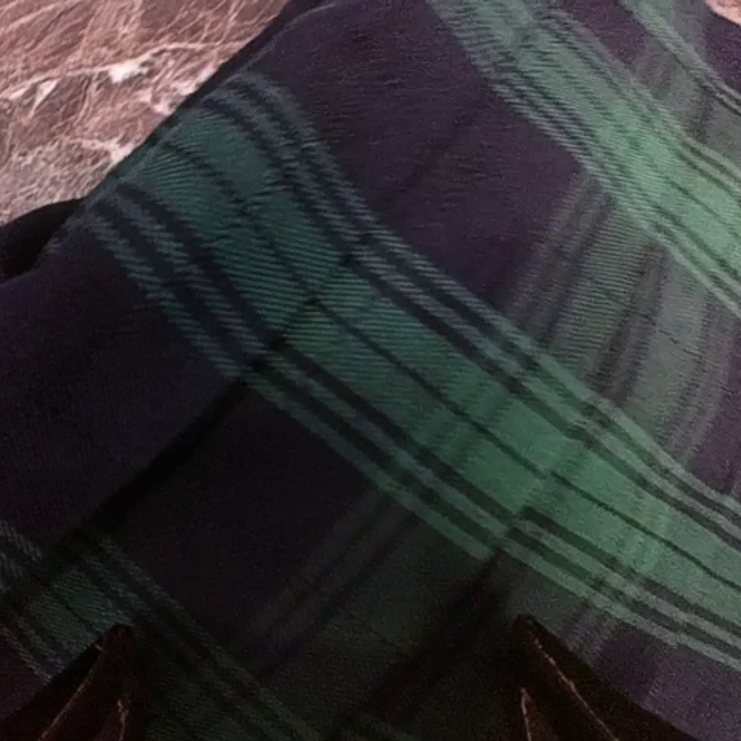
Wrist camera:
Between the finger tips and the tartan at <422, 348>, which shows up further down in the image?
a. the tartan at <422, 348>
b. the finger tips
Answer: b. the finger tips
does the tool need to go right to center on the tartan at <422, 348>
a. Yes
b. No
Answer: a. Yes
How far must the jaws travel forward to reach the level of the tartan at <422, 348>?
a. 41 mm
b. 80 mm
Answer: a. 41 mm
